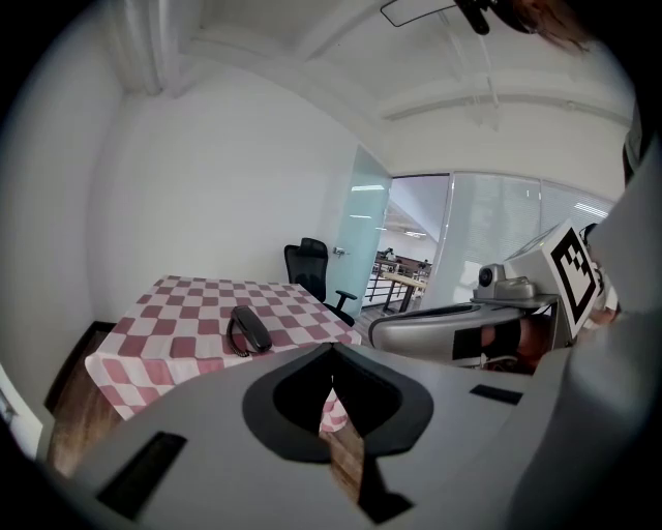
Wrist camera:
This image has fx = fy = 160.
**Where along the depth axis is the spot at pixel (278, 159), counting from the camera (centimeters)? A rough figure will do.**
123 centimeters

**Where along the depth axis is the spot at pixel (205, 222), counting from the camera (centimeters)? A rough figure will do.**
101 centimeters

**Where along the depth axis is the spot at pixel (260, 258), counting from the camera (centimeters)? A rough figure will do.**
138 centimeters

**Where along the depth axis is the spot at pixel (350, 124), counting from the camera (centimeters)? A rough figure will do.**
166 centimeters

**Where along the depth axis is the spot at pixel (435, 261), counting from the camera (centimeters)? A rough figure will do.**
169 centimeters

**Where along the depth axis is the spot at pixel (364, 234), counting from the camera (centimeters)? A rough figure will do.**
211 centimeters

